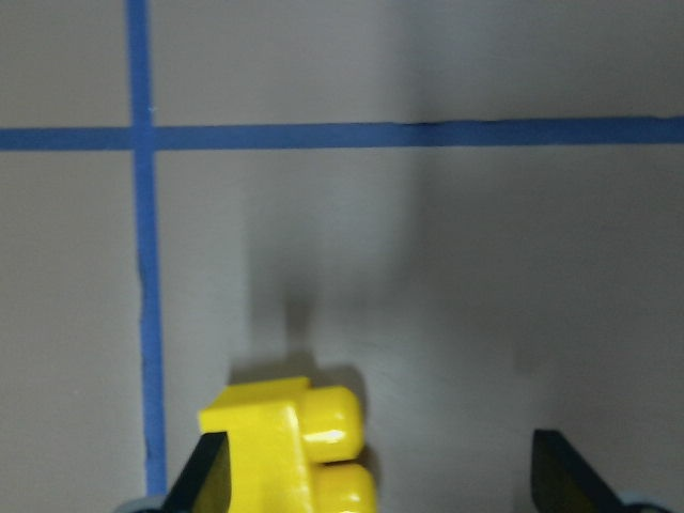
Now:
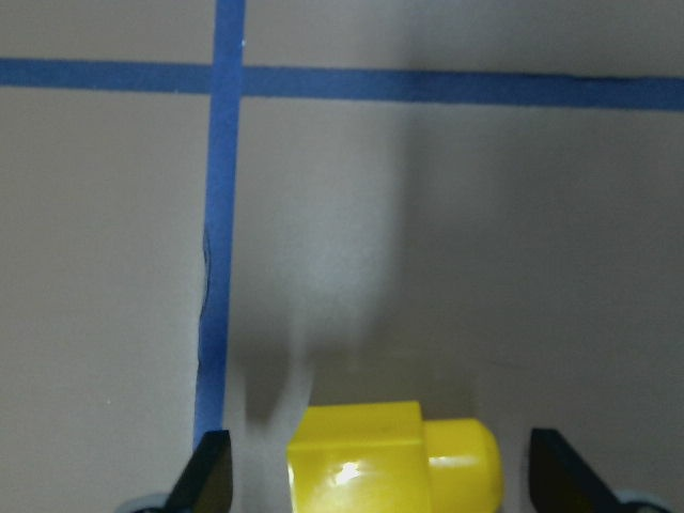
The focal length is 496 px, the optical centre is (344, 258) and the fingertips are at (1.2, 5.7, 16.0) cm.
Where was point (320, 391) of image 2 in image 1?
[234, 375]
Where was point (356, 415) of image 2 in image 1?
[257, 391]
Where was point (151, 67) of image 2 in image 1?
[83, 131]
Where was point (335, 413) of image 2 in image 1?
[242, 390]
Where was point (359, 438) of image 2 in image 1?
[252, 406]
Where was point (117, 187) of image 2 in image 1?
[63, 225]
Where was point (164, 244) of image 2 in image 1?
[106, 267]
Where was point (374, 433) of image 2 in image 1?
[265, 402]
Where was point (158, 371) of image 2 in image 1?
[112, 366]
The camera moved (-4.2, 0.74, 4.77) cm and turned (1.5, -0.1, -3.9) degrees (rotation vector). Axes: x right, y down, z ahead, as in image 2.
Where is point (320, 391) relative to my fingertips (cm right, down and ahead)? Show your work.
Match in image 1: (234, 375)
Lens distortion: small
Corrected for the turn = (234, 375) rotated by (-1.5, 0.1, 3.9) degrees = (226, 381)
Parallax in x = 226 - 320 = -94 px
Pixels from centre = 226 - 344 = -118 px
Depth = (focal length * move right - pixels from centre * move ahead) / parallax = (496 * (-4.2) - (-118) * 4.77) / (-94) = (-2083.2 - (-562.86)) / (-94) = -1520.34 / (-94) = 16.2 cm
Right of the camera = (x - centre x) * depth / focal length = (320 - 344) * 16.2 / 496 = -0.8 cm
Down from the camera = (y - centre y) * depth / focal length = (391 - 258) * 16.2 / 496 = 4.3 cm
Offset = (right, down, depth) - fingertips = (-0.8, 4.3, 16.2) - (1.2, 5.7, 16.0) = (-2.0, -1.4, 0.2) cm
Is that point where the fingertips would close? maybe
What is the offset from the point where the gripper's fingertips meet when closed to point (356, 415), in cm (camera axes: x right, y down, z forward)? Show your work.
Match in image 1: (257, 391)
Lens distortion: small
Corrected for the turn = (257, 391) rotated by (-1.5, 0.1, 3.9) degrees = (248, 399)
Parallax in x = 248 - 356 = -108 px
Pixels from centre = 248 - 344 = -96 px
Depth = (focal length * move right - pixels from centre * move ahead) / parallax = (496 * (-4.2) - (-96) * 4.77) / (-108) = (-2083.2 - (-457.92)) / (-108) = -1625.28 / (-108) = 15.0 cm
Right of the camera = (x - centre x) * depth / focal length = (356 - 344) * 15.0 / 496 = 0.4 cm
Down from the camera = (y - centre y) * depth / focal length = (415 - 258) * 15.0 / 496 = 4.7 cm
Offset = (right, down, depth) - fingertips = (0.4, 4.7, 15.0) - (1.2, 5.7, 16.0) = (-0.8, -1.0, -1.0) cm
Is that point where the fingertips would close? maybe
